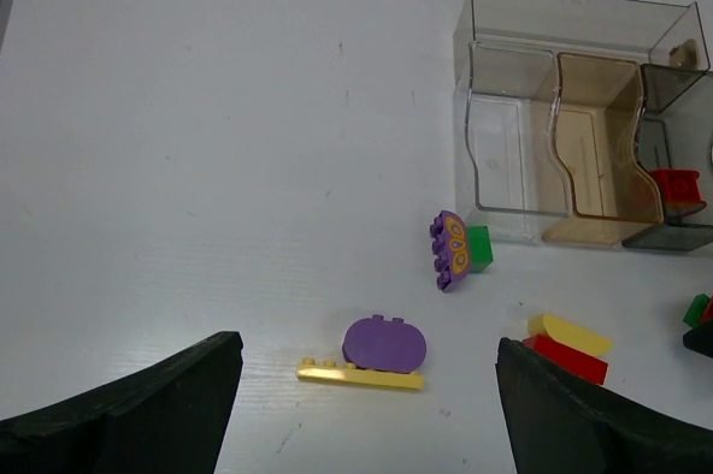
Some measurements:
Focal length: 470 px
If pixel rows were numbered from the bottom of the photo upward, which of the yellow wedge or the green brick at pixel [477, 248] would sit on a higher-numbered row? the green brick
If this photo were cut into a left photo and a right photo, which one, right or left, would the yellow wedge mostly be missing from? left
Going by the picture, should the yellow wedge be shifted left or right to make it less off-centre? left
